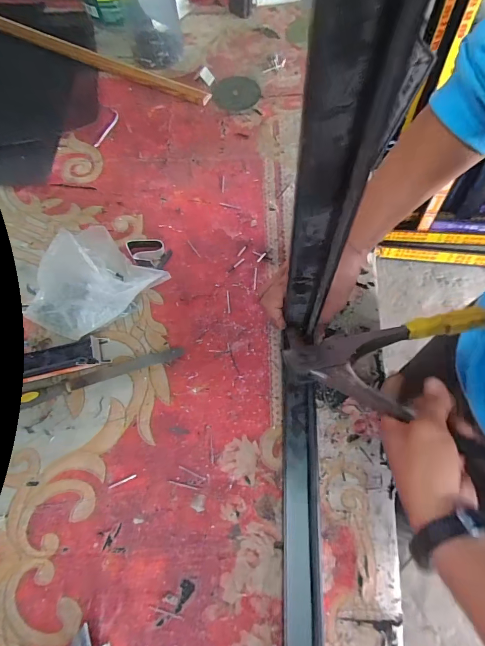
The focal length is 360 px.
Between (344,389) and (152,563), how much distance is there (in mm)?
292

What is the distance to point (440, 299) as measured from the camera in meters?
1.373

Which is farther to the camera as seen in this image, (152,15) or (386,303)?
(386,303)

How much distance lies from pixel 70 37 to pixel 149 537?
2.901 feet

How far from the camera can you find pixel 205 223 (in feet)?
1.835

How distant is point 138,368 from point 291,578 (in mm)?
306

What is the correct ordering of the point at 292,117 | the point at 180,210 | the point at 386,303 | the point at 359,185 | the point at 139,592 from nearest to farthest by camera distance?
the point at 359,185 → the point at 139,592 → the point at 180,210 → the point at 292,117 → the point at 386,303

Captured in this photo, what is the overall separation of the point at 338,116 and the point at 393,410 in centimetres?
29.1

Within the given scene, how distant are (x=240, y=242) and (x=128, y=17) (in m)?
0.511

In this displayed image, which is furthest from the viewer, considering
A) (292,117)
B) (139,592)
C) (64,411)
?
(292,117)

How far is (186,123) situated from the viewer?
629 millimetres

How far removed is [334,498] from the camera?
425 millimetres

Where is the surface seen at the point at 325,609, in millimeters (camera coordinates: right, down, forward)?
(90, 312, 390)

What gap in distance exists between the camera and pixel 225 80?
0.665 metres

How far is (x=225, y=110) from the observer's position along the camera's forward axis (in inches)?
25.24

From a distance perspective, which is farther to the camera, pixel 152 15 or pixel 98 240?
pixel 152 15

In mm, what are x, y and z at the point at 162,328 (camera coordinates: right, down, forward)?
(-112, 7, 500)

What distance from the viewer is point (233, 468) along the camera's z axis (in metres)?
0.440

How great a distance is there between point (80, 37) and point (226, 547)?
36.06 inches

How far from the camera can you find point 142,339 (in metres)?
0.496

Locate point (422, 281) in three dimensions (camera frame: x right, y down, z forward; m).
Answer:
(0.695, -0.160, 1.380)

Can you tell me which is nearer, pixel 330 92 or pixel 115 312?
pixel 330 92

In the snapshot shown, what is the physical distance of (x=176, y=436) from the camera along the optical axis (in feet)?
1.477
